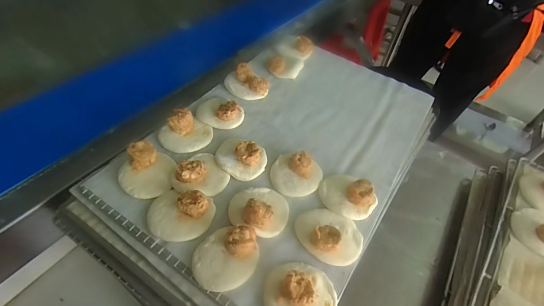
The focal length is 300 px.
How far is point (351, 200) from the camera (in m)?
0.455
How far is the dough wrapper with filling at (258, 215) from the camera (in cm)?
43.9
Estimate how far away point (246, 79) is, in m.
0.601
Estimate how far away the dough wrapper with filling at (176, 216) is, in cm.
41.8
